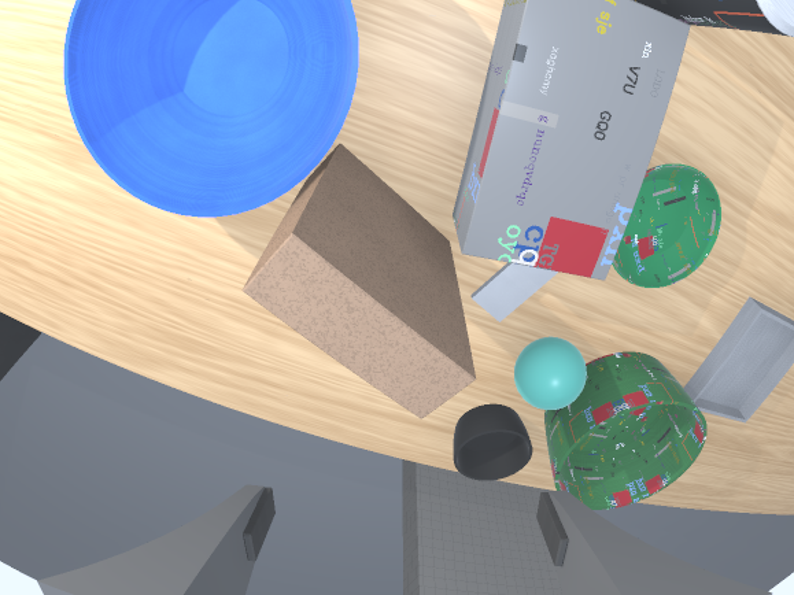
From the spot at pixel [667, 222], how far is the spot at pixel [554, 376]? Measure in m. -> 0.14
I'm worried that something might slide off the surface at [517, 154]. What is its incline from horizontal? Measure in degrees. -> 0
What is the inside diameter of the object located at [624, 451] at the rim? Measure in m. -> 0.13
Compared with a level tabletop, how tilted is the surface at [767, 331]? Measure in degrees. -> 0
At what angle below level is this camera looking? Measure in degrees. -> 59
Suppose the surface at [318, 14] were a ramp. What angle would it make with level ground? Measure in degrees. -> 49
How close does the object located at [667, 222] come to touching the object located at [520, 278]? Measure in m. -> 0.04
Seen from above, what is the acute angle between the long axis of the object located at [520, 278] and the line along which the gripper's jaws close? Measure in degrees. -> 48
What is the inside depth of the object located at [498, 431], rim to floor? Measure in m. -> 0.03
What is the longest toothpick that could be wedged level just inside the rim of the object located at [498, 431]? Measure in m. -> 0.06
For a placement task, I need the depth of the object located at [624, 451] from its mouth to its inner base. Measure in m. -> 0.07
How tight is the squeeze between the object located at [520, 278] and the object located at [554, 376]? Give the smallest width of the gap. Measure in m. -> 0.03
